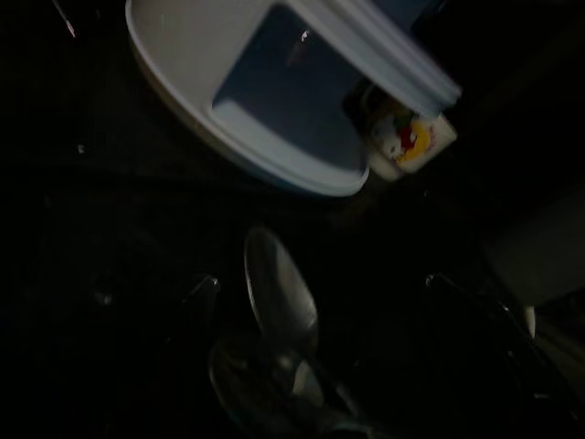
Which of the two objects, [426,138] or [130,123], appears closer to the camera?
[130,123]

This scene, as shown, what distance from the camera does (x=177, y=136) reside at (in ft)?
0.739

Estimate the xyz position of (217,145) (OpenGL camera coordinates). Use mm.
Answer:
(-50, 47, -238)

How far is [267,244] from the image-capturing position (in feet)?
0.561

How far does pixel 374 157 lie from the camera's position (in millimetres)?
406

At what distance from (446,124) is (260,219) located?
0.243 meters

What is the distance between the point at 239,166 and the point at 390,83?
10.8 cm

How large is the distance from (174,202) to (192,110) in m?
0.064

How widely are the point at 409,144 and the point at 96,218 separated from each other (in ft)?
1.020

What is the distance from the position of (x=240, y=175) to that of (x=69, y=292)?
133 millimetres

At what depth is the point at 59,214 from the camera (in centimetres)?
14.8

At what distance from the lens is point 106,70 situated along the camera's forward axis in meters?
0.220

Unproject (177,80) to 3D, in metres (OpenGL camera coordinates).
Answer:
(-0.068, 0.081, -0.215)

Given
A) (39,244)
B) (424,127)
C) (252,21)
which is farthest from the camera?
(424,127)

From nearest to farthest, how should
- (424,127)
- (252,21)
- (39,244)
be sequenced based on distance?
(39,244) < (252,21) < (424,127)

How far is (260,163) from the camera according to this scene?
242 millimetres

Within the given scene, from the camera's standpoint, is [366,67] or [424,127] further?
[424,127]

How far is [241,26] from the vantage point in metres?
0.191

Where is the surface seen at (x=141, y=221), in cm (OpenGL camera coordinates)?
(-7.1, -0.1, -17.1)

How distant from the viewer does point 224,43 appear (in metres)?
0.198

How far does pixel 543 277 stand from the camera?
457mm

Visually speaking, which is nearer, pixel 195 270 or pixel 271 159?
pixel 195 270

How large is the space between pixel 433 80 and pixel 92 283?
0.716ft
